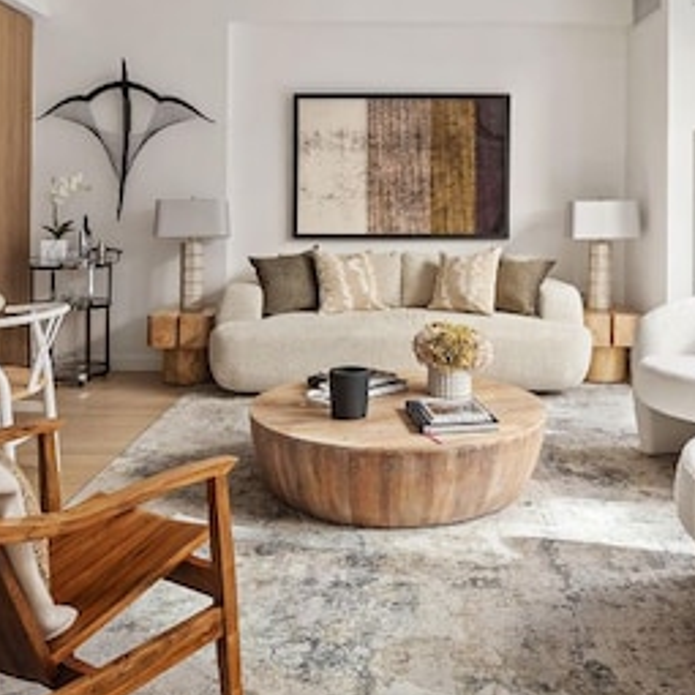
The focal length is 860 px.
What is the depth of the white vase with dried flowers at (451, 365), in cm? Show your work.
Opposite edges: (450, 321), (450, 400)
Real span ≈ 31.2 cm
Apparent span = 400 - 321 = 79 px
Depth = focal length · real span / apparent span = 860 · 31.2 / 79 = 339.6 cm
